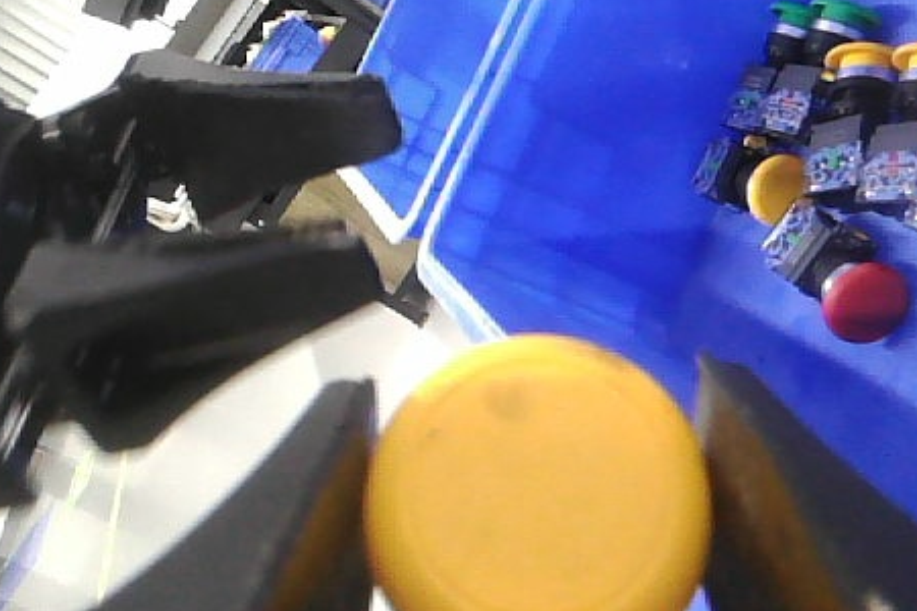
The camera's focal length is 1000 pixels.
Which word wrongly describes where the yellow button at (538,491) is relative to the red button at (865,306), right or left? right
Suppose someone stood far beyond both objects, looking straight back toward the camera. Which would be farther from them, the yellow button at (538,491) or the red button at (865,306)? the yellow button
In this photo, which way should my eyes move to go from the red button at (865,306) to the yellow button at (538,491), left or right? left
